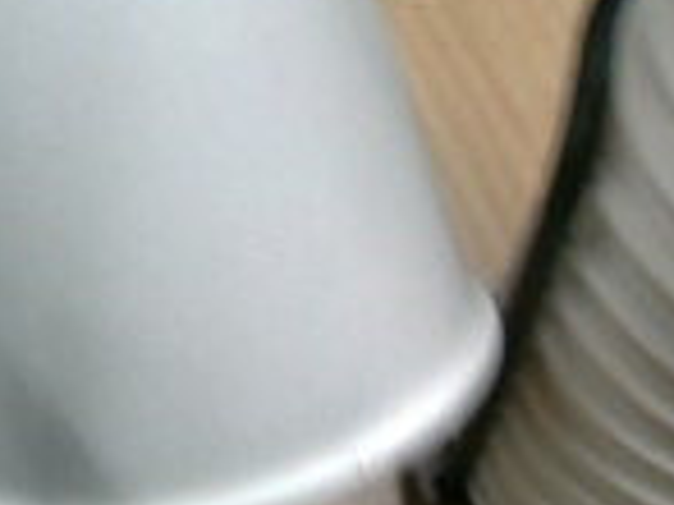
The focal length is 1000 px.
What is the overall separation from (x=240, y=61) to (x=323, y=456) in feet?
0.147

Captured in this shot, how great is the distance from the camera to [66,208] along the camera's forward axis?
0.346 feet

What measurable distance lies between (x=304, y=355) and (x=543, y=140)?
0.234 meters

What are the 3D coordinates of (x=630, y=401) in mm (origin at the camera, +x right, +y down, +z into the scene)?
(49, 25, 172)

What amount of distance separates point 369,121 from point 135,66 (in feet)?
0.096

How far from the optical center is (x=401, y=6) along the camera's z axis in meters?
0.366

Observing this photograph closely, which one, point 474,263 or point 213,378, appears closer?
point 213,378

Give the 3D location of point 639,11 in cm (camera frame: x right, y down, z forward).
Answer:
(4.5, -3.6, 15.8)

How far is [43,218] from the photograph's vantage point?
0.347 ft

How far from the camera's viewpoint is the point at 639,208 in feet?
0.507

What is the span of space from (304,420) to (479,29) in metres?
0.273

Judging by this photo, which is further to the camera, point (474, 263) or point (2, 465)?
point (474, 263)

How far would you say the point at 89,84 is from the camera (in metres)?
0.104

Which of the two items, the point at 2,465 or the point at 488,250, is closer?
the point at 2,465

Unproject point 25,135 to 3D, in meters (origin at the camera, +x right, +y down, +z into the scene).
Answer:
(-0.033, -0.012, 0.104)

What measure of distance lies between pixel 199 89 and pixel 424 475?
0.158 metres

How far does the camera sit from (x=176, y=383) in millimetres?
109

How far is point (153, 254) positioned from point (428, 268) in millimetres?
36

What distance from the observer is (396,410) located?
118mm

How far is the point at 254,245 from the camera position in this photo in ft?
0.360

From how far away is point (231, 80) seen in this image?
4.26 inches
